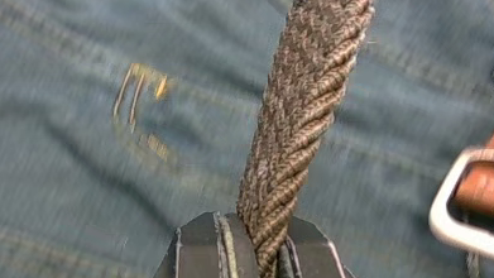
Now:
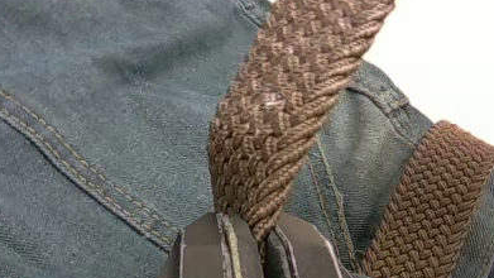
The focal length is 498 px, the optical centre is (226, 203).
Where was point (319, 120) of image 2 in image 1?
moved
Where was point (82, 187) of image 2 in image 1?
hidden
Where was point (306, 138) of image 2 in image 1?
moved
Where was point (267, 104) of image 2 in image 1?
moved
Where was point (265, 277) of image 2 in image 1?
on the gripper
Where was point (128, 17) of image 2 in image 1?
out of view
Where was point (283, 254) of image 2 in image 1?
on the gripper
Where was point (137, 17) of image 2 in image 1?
out of view
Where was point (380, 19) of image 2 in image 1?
moved
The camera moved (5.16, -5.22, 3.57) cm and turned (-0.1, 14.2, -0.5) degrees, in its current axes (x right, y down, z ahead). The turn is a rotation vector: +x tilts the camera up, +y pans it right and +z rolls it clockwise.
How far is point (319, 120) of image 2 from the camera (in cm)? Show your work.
Match in image 1: it moved, so can't triangulate
Depth ≈ 8.3 cm
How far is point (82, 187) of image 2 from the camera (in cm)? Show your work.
Match in image 1: hidden, so can't triangulate
Depth ≈ 19.1 cm
